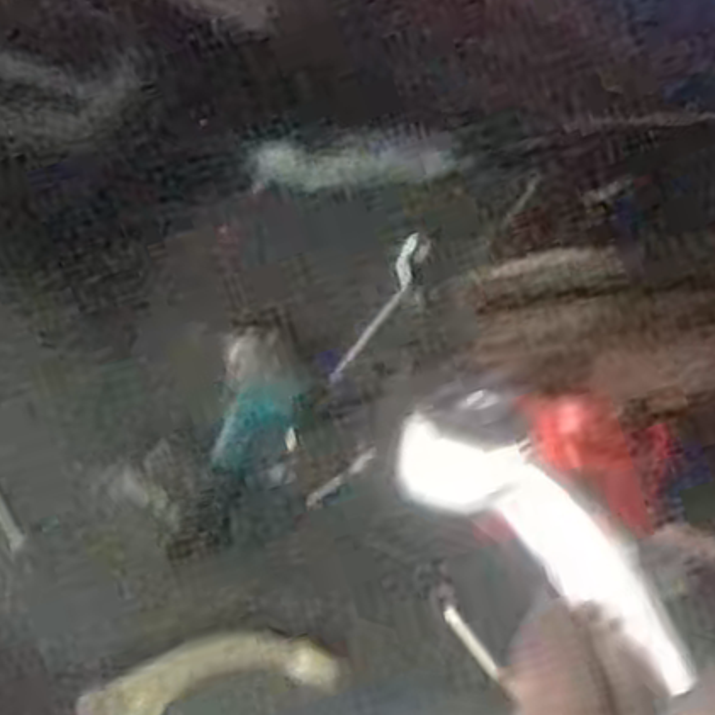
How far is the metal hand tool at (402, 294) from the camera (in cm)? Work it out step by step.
Opposite edges: (421, 231), (338, 383)
Physical size across the line of sight ≈ 20.0 cm
Size in the image = √((421 − 338)² + (383 − 231)²) = 173 px
Focal length ≈ 1300 px
Distance from the camera = focal length × physical size / size in the image = 1300 × 20.0 / 173 = 150.3 cm
